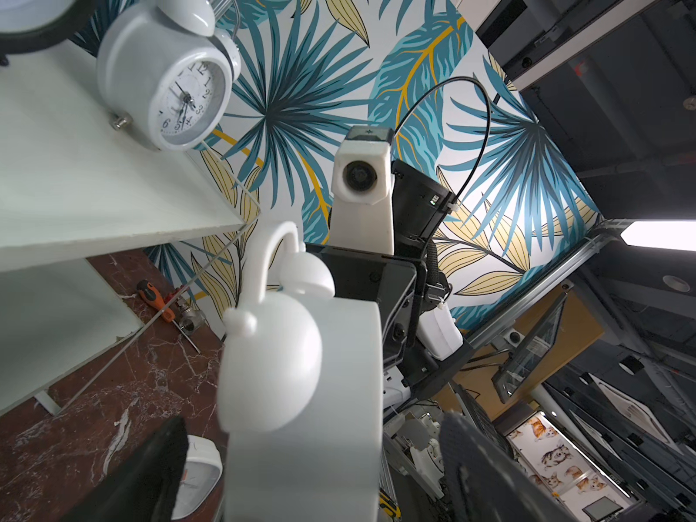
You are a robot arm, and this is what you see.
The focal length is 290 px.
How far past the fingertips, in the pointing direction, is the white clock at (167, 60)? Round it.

16 centimetres

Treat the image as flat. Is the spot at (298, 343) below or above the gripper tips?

above

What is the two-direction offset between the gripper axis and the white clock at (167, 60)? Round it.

left by 9 centimetres, up by 11 centimetres

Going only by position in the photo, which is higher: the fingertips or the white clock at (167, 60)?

the white clock at (167, 60)

